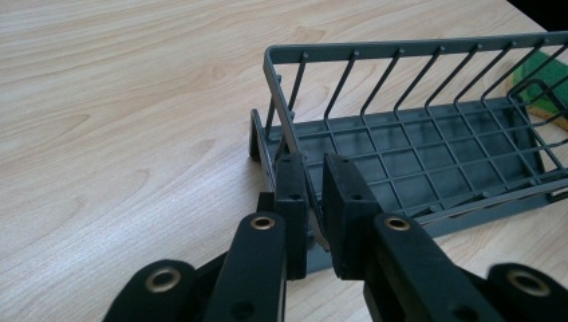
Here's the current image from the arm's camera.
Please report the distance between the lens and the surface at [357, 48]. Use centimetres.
14.7 cm
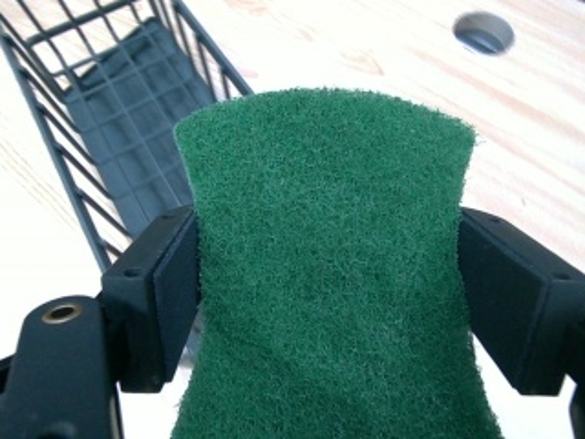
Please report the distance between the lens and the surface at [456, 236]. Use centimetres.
8.8 cm
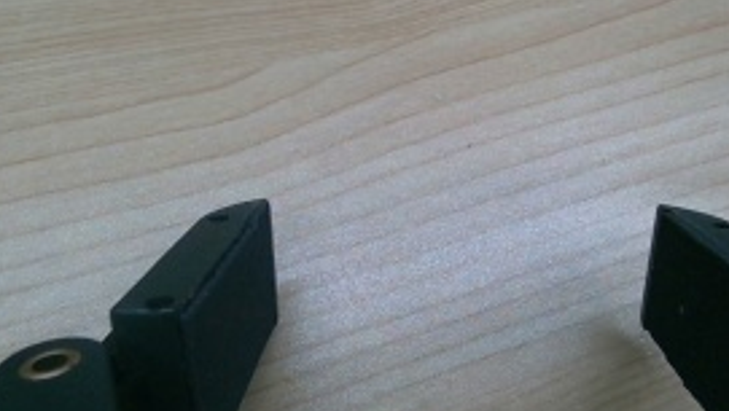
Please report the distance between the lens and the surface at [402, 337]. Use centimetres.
10.8 cm
